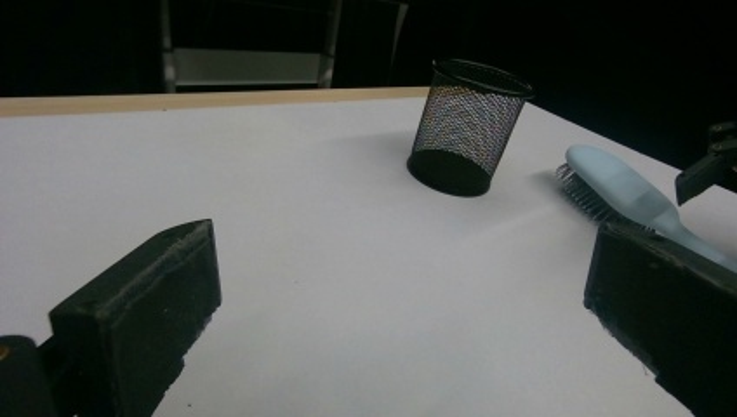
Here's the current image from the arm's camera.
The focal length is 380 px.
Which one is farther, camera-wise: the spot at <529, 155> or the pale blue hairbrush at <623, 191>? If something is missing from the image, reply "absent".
The spot at <529, 155>, I'd say.
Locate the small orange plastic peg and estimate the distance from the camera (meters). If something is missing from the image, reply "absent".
absent
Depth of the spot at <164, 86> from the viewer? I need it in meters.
Roughly 1.473 metres from the viewpoint.
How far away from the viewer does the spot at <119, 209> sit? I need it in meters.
Approximately 0.237 metres.
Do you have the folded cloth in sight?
no
